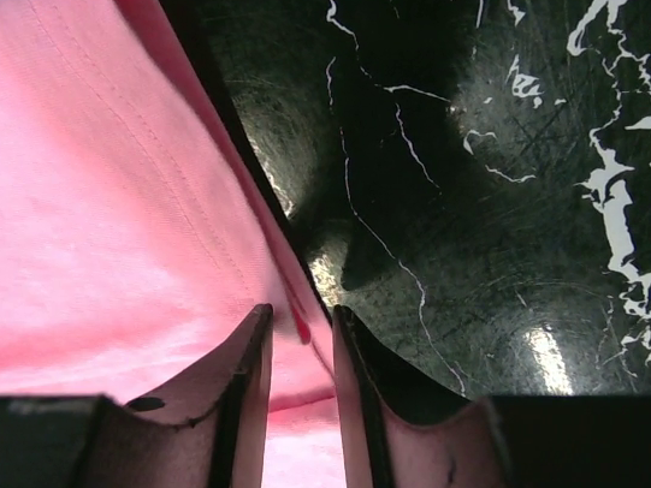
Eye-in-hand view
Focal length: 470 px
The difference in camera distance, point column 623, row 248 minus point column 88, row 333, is -0.038m.
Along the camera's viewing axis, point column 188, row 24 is 0.124m out.
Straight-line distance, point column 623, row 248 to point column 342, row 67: 0.096m.
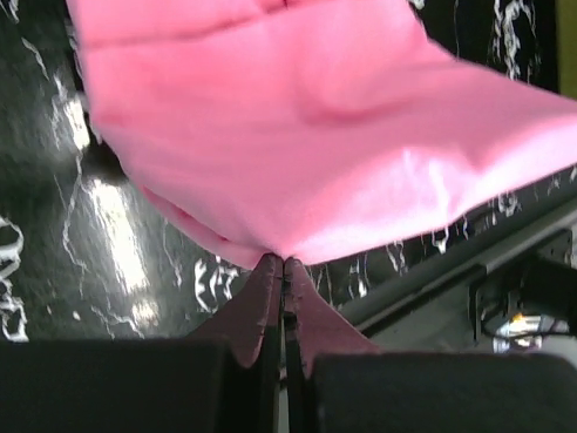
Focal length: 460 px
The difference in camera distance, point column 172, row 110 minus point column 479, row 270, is -0.231m.
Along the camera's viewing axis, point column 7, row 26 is 0.217m out.
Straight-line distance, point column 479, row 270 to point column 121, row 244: 0.369m.
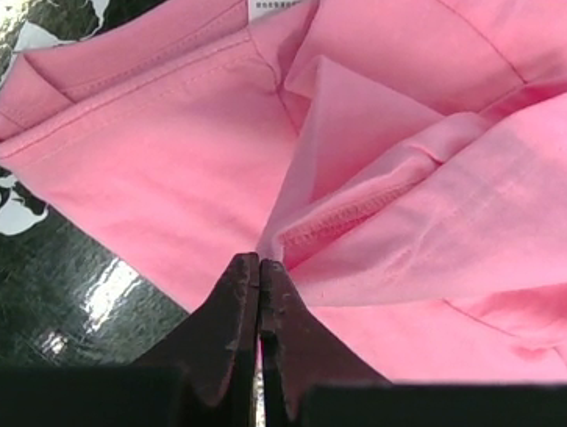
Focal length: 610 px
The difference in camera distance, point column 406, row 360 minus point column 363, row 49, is 0.063m.
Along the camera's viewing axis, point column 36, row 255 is 0.230m out.
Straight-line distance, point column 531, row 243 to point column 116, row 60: 0.162m.
